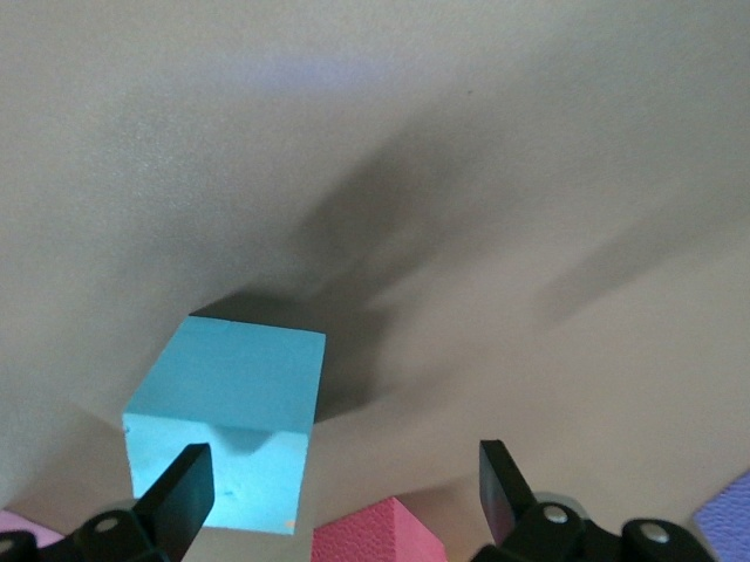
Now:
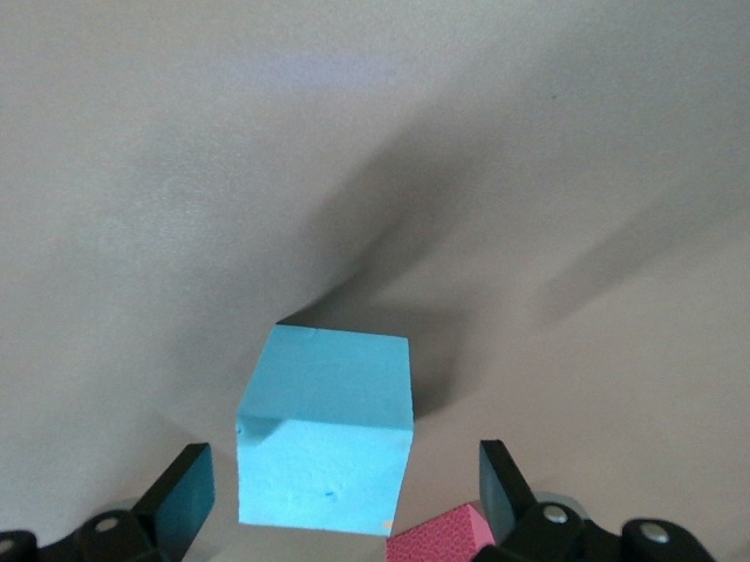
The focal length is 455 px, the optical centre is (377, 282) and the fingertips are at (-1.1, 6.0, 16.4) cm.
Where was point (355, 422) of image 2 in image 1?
[249, 423]
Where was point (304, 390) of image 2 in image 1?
[202, 388]
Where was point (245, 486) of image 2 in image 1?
[139, 485]
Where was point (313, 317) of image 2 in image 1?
[232, 309]
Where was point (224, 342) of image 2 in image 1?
[138, 331]
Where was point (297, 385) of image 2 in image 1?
[196, 382]
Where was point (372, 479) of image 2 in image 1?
[270, 479]
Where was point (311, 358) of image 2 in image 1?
[217, 354]
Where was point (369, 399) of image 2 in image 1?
[269, 399]
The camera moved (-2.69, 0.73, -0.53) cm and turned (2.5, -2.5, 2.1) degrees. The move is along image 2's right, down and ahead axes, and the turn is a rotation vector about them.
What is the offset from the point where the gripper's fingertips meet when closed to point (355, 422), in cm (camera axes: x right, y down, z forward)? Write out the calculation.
Same point in image 1: (249, 423)
Lens distortion: small
Without the rotation = (249, 423) rotated by (-2.5, 2.5, -2.1) degrees = (274, 448)
Shift in x = 274 - 355 = -81 px
Pixels from centre = 274 - 377 = -103 px
Depth = (focal length × move right - pixels from centre × move ahead) / shift = (455 × (-2.69) - (-103) × (-0.53)) / (-81) = (-1223.95 - 54.59) / (-81) = -1278.54 / (-81) = 15.8 cm
Right of the camera = (x - centre x) × depth / focal length = (355 - 377) × 15.8 / 455 = -0.8 cm
Down from the camera = (y - centre y) × depth / focal length = (422 - 282) × 15.8 / 455 = 4.9 cm
From the fingertips = (right, down, depth) - fingertips = (-0.8, 4.9, 15.8) - (-1.1, 6.0, 16.4) = (0.3, -1.1, -0.6) cm
Between the fingers? maybe
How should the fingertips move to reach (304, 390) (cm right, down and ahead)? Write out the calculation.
Same point in image 1: (202, 388)
Lens distortion: small
Without the rotation = (202, 388) rotated by (-2.5, 2.5, -2.1) degrees = (227, 413)
Shift in x = 227 - 304 = -77 px
Pixels from centre = 227 - 377 = -150 px
Depth = (focal length × move right - pixels from centre × move ahead) / shift = (455 × (-2.69) - (-150) × (-0.53)) / (-77) = (-1223.95 - 79.5) / (-77) = -1303.45 / (-77) = 16.9 cm
Right of the camera = (x - centre x) × depth / focal length = (304 - 377) × 16.9 / 455 = -2.7 cm
Down from the camera = (y - centre y) × depth / focal length = (390 - 282) × 16.9 / 455 = 4.0 cm
From the fingertips = (right, down, depth) - fingertips = (-2.7, 4.0, 16.9) - (-1.1, 6.0, 16.4) = (-1.6, -2.0, 0.5) cm
Between the fingers? no
